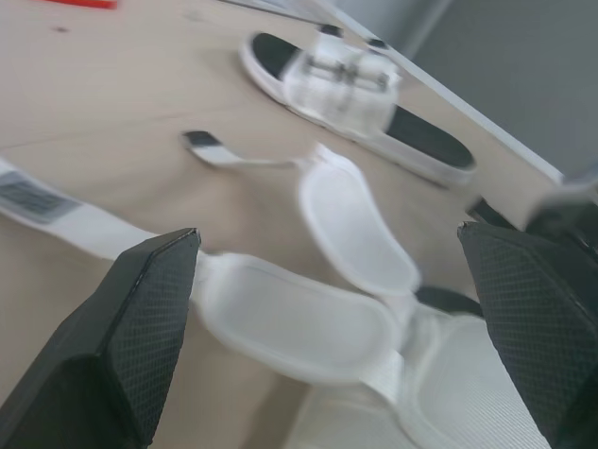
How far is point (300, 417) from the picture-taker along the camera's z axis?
5.62 inches

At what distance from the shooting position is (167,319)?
0.078 m

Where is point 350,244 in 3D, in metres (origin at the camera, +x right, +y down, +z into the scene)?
(0.022, 0.008, 0.159)

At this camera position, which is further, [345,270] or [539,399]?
[345,270]

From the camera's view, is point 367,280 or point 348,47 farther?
point 348,47

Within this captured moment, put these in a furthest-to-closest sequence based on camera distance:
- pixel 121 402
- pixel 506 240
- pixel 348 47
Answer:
1. pixel 348 47
2. pixel 506 240
3. pixel 121 402

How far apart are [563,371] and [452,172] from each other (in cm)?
33.0

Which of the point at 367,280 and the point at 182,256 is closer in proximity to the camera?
the point at 182,256

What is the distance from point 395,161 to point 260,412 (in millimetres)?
282

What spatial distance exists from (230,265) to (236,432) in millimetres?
58

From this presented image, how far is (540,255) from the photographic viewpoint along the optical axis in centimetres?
7.1

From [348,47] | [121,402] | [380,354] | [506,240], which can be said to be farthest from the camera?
[348,47]

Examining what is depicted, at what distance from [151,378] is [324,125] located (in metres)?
0.307

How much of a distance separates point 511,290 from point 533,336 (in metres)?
0.011

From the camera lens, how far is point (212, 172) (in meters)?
0.239

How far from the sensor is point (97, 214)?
0.575ft

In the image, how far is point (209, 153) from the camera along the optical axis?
0.814 feet

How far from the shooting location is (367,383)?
4.93 inches

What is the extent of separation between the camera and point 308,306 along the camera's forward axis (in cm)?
13.8

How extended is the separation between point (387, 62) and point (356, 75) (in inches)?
1.47

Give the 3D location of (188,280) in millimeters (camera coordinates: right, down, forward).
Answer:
(-27, 14, 92)

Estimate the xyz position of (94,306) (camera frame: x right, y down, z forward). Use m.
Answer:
(-0.035, 0.014, 0.063)

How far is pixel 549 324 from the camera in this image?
65 mm
